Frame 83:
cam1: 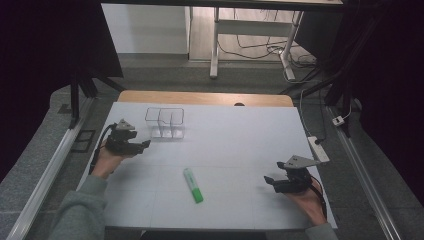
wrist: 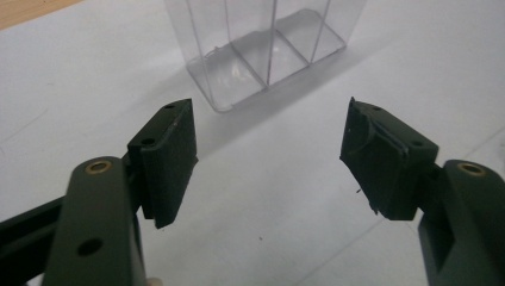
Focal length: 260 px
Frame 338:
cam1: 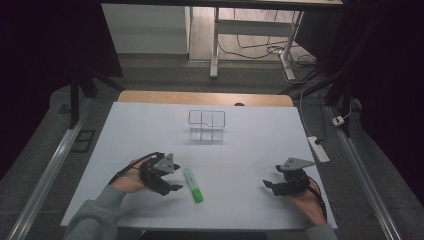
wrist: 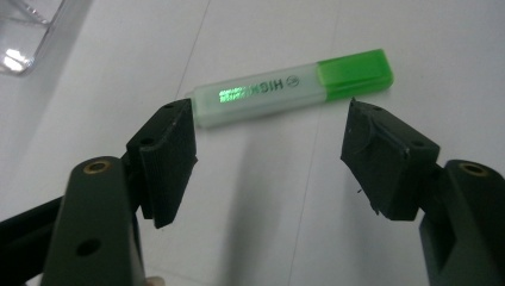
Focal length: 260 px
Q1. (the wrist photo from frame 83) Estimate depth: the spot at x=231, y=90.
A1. about 18.8 centimeters

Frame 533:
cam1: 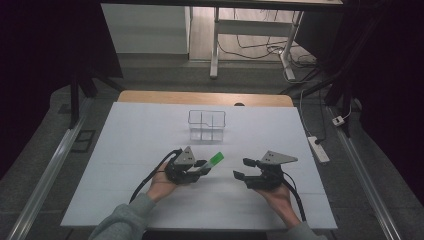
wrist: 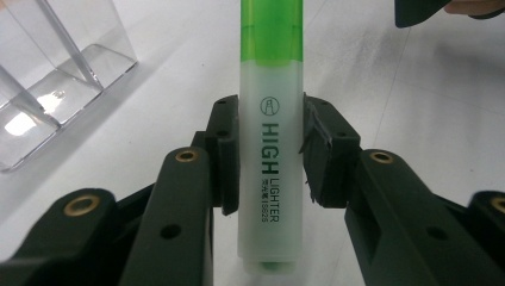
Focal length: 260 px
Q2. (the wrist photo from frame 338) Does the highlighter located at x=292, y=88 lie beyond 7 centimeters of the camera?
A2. yes

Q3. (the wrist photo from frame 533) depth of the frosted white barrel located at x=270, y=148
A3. about 9.3 centimeters

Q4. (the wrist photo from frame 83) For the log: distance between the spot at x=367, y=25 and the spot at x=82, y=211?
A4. about 24.0 centimeters

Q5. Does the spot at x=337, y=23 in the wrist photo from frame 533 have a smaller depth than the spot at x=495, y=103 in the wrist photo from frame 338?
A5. no

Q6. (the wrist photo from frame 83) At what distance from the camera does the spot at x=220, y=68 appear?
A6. about 19.7 centimeters

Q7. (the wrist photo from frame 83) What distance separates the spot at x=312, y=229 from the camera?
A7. about 14.7 centimeters

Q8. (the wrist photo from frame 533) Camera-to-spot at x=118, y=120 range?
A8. about 18.6 centimeters

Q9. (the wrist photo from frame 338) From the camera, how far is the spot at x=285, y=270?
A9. about 13.1 centimeters

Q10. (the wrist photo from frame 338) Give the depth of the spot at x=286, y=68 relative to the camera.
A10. about 16.0 centimeters

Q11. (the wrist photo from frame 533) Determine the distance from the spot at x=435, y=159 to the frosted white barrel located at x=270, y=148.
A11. about 13.8 centimeters

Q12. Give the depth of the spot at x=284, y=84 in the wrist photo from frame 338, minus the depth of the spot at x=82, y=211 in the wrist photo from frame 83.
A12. 9.4 centimeters

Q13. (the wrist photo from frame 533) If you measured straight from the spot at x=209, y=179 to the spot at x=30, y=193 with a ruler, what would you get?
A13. about 15.3 centimeters

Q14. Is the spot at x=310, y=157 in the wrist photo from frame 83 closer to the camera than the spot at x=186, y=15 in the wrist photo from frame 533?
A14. yes

